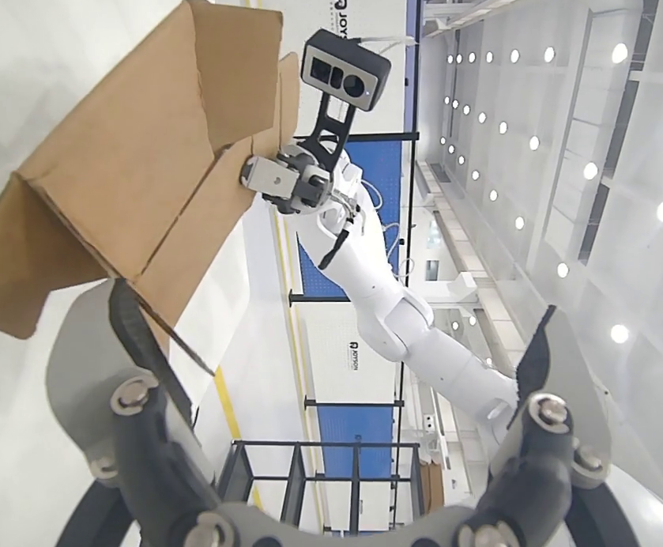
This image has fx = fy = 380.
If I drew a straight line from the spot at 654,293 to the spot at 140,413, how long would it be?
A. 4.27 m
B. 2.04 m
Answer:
A
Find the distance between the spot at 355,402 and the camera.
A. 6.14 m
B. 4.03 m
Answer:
B
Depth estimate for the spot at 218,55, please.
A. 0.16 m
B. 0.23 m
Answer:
A
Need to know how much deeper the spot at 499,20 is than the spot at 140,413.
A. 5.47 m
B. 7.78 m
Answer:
A
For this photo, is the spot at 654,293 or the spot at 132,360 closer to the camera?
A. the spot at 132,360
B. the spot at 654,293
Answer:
A
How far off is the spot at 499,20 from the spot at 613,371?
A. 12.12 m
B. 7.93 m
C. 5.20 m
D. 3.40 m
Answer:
C
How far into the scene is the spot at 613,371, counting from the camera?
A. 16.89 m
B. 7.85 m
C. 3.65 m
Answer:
C
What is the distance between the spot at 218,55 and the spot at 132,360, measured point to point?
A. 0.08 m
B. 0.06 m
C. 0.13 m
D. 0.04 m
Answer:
C
